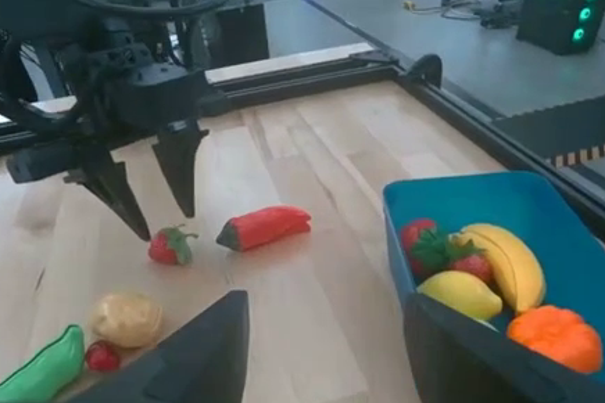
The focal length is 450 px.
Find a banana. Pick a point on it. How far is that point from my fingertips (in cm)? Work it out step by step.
Where the fingertips would meet: pixel (331, 318), depth ~ 10.9 cm
Banana: pixel (500, 262), depth ~ 33.2 cm
Ahead = object depth - fingertip depth = 33.2 - 10.9 = 22.3 cm
Right of the fingertips ~ 14.8 cm
Down from the fingertips ~ -0.3 cm
Total distance = sqrt(ahead**2 + right**2 + down**2) = sqrt(22.3**2 + 14.8**2 + (-0.3)**2) = 26.8 cm
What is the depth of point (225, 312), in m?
0.09
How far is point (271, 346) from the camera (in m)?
0.33
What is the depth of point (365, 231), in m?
0.42
